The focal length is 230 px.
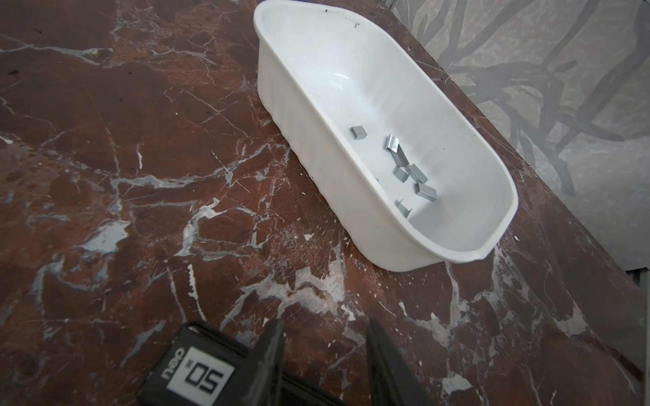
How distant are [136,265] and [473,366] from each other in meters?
0.242

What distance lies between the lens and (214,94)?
20.6 centimetres

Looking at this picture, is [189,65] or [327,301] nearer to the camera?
[327,301]

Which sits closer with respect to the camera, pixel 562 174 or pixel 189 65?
pixel 189 65

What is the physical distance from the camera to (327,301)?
15.8 centimetres

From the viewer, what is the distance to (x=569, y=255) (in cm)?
31.1

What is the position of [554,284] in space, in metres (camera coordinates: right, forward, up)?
(0.270, 0.267, -0.090)

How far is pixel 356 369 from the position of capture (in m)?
0.144

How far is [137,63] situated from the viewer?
0.624ft

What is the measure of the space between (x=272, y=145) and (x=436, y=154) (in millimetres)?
176

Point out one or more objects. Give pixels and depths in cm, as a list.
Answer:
- white tray [317,158]: 17.0 cm
- staples [401,174]: 24.8 cm
- stapler [197,376]: 8.8 cm

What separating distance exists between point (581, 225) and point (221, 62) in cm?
57.1

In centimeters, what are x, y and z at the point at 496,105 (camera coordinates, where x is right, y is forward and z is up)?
(36.5, 48.2, 19.1)

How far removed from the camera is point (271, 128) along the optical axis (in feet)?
0.698

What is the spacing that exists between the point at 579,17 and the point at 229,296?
2.046 feet

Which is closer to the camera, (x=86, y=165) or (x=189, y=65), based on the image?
(x=86, y=165)

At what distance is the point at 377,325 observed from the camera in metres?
0.089

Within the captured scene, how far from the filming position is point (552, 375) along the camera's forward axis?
20.2 centimetres
